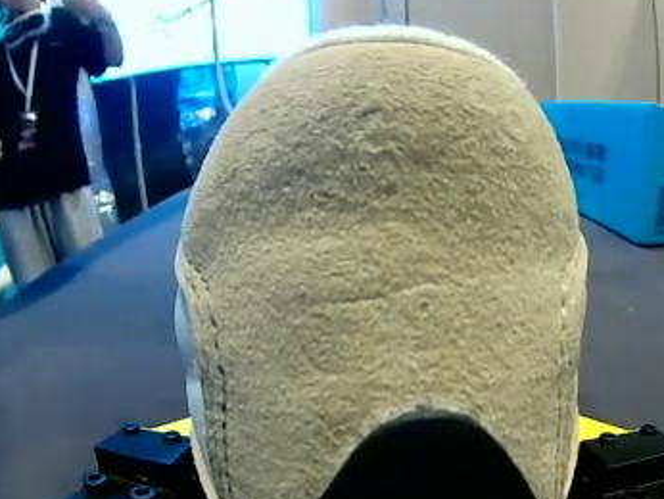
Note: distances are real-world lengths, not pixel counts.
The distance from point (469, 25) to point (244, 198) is 189.4 centimeters.
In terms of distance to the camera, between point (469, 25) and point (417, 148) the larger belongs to point (469, 25).
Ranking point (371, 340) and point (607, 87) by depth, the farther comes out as point (607, 87).
